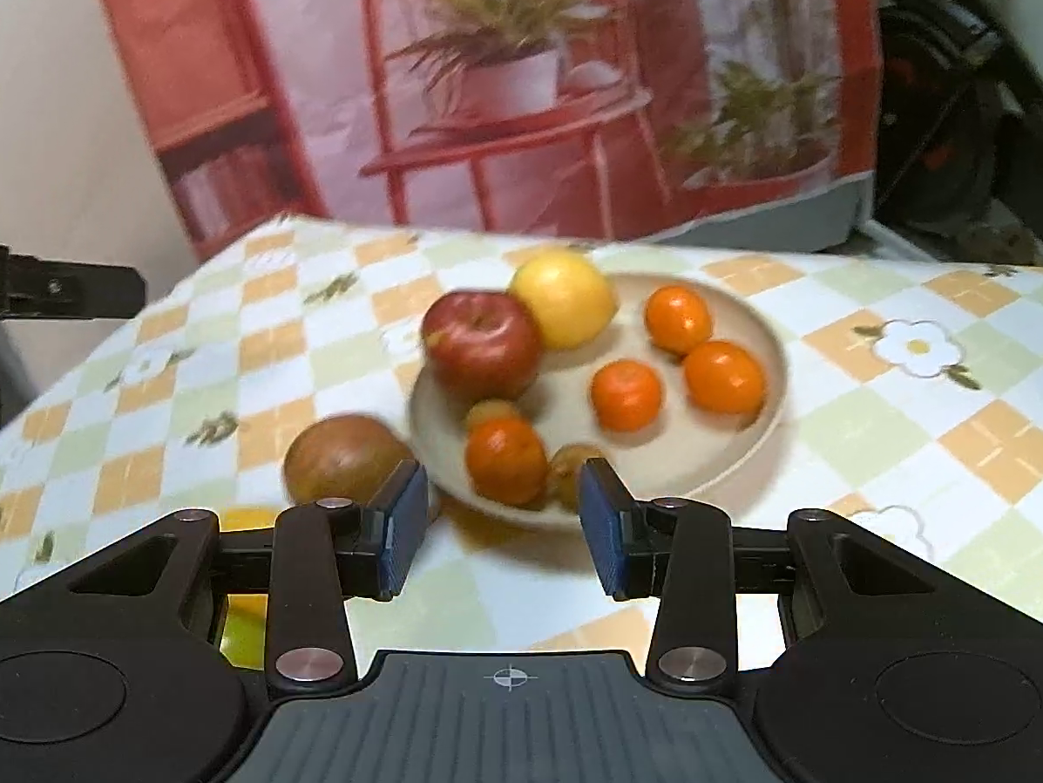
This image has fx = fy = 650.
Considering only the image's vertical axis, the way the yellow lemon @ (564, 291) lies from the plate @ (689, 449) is up.
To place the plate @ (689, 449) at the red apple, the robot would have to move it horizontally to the left in the image.
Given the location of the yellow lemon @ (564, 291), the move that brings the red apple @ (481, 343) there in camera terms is 1.7in right, 1.1in up and 1.4in forward.
